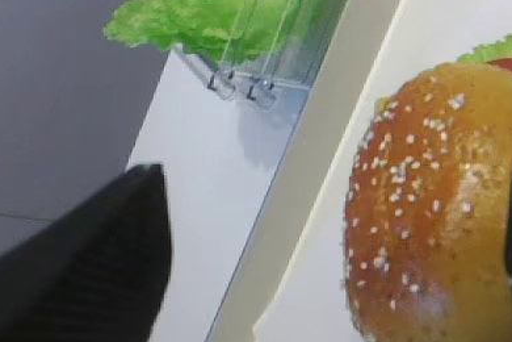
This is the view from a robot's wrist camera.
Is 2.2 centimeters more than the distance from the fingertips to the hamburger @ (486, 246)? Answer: no
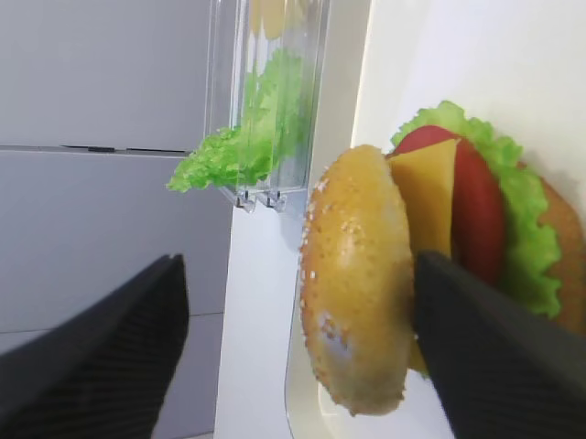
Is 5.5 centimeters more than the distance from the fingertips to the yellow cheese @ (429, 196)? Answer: no
